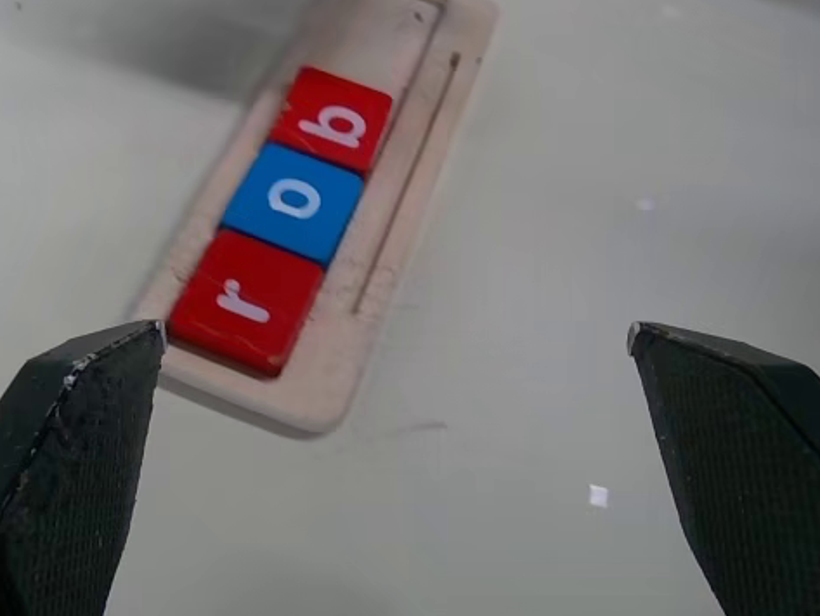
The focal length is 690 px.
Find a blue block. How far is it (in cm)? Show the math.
Pixel: (295, 202)
Endpoints: (244, 181), (347, 223)
Span in the image = √((347 - 244)² + (223 - 181)²) = 111 px
Physical span ≈ 3.1 cm
Depth = focal length × physical span / span in the image = 690 × 3.1 / 111 = 19.3 cm
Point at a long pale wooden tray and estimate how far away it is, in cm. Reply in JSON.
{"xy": [389, 32], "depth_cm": 23.3}
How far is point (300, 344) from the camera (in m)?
0.179
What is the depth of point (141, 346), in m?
0.094
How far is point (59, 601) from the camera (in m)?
0.068
